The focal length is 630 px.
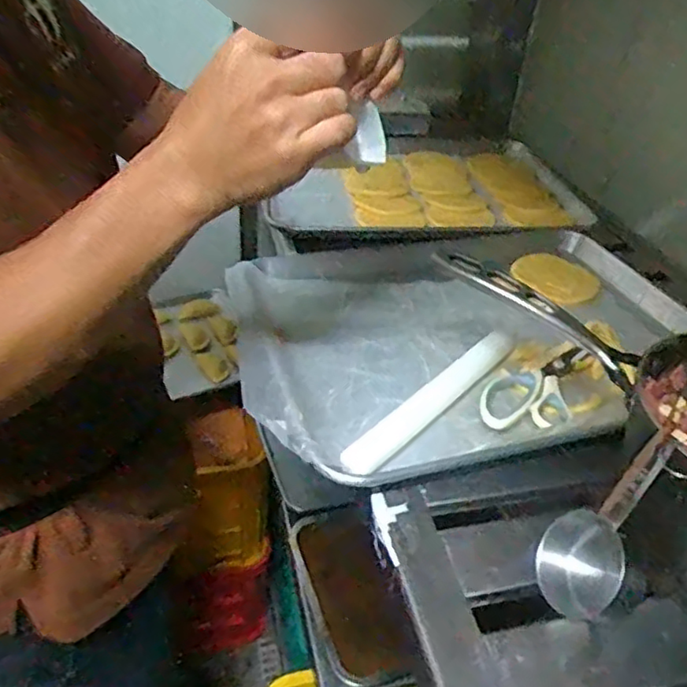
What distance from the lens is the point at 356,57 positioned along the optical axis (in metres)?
0.413

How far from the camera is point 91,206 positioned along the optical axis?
1.309ft

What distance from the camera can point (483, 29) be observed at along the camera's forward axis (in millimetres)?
1151

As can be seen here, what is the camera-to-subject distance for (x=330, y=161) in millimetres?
439

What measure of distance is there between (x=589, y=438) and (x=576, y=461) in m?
0.023

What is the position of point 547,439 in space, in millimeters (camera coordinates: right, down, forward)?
(165, 77, 507)

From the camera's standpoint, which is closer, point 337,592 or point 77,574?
point 77,574

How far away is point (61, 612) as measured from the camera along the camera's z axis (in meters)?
0.587

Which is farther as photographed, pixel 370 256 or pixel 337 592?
pixel 337 592

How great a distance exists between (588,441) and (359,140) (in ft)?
0.980

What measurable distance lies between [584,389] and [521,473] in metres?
0.136

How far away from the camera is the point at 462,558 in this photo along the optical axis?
43.9 cm

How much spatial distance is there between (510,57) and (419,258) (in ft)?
2.188

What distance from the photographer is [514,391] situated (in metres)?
0.593

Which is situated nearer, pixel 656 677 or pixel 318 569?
pixel 656 677

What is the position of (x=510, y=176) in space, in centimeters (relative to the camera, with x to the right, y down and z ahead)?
(25.6, -25.7, 96.6)

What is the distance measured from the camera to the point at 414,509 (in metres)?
0.467

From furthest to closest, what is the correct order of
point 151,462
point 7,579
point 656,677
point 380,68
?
point 151,462 > point 7,579 > point 380,68 > point 656,677

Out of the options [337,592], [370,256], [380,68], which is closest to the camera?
[380,68]

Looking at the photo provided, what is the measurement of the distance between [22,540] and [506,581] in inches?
16.24

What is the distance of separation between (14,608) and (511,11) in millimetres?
1175

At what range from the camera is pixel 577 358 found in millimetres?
614

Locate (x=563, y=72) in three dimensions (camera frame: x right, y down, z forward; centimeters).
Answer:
(33.4, -41.1, 95.4)
